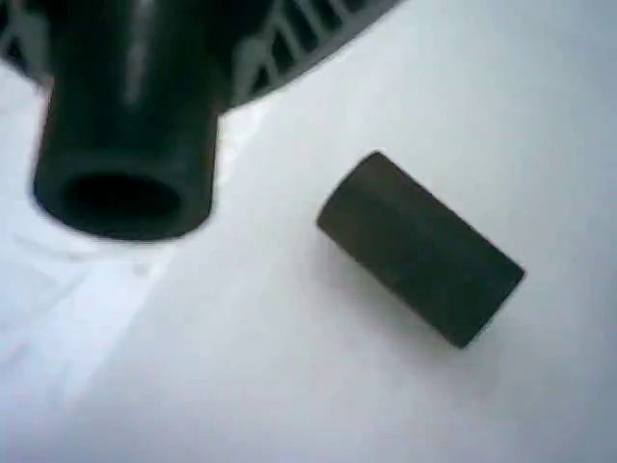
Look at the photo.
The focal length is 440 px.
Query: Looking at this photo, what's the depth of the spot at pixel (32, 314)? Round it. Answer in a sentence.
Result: I'd say 23 cm.
